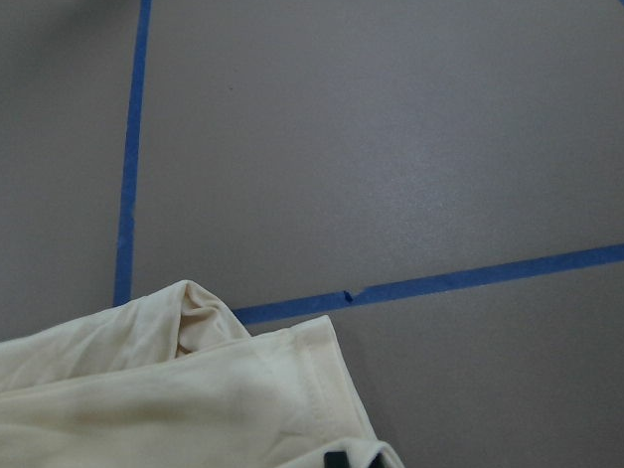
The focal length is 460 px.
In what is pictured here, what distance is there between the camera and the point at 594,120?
0.998 feet

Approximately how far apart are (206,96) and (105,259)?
0.15 meters

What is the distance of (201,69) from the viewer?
36.9 cm

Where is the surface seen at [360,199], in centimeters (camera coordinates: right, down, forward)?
(3.0, -2.2, 28.8)

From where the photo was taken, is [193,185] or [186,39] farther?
[186,39]

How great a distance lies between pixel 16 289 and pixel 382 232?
222 millimetres

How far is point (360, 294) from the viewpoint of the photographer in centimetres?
25.5

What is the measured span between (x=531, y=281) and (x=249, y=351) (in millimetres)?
155

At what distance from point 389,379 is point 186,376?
3.94 inches

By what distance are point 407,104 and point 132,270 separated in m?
0.22

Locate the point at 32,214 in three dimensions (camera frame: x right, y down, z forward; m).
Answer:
(-0.186, -0.013, 0.306)

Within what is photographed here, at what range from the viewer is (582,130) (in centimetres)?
30.1

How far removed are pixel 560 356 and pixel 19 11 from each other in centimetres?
53.3

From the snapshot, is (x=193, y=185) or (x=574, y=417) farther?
(x=193, y=185)

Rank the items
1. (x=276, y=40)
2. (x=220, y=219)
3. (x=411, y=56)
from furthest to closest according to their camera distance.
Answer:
1. (x=276, y=40)
2. (x=411, y=56)
3. (x=220, y=219)

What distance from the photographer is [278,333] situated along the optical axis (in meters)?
0.24

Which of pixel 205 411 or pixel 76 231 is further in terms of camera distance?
pixel 76 231

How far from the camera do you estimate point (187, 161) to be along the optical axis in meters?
0.32

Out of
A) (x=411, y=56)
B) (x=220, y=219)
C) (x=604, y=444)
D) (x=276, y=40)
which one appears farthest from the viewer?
(x=276, y=40)

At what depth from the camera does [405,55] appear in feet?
1.17

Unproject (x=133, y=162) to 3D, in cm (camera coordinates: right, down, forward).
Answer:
(-12.5, -5.0, 32.2)

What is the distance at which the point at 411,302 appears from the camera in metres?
0.25

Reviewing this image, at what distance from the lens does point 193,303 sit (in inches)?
9.84
